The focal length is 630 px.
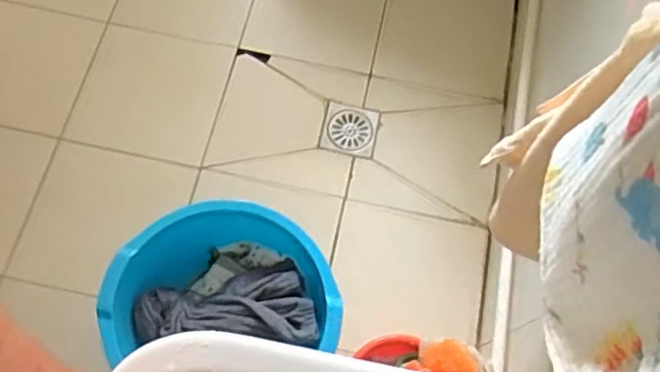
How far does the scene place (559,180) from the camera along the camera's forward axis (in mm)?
535

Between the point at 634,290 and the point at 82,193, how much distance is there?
1.111 metres

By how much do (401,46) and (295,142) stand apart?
13.80 inches

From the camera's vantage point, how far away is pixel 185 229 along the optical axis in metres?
1.091

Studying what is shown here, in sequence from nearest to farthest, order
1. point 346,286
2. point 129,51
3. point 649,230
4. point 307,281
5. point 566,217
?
1. point 649,230
2. point 566,217
3. point 307,281
4. point 346,286
5. point 129,51

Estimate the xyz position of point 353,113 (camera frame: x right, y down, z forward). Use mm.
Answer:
(49, -156, 1359)

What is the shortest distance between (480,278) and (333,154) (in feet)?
1.273

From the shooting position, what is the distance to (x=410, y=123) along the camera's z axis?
1.361 meters

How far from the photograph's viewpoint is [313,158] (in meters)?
1.318

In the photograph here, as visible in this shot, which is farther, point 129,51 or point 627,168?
point 129,51

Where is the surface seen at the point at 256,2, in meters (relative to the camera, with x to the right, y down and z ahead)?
(-0.171, -0.429, 1.480)

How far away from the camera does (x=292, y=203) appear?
1.266 metres

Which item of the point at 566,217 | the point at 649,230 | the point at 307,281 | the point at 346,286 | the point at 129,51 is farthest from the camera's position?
the point at 129,51

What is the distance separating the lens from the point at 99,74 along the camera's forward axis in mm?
1426

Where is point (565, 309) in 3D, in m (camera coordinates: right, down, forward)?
(0.185, 0.097, 0.497)

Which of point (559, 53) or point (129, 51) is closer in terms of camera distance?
point (559, 53)

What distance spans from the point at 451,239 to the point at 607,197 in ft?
2.783

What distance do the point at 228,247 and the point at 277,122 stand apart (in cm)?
31.7

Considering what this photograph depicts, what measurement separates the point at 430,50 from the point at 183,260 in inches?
28.91

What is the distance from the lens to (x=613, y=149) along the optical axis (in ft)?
1.368

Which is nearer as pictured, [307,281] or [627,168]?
[627,168]

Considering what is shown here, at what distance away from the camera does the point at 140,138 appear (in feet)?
4.336

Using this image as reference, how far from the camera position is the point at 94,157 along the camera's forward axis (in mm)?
1311
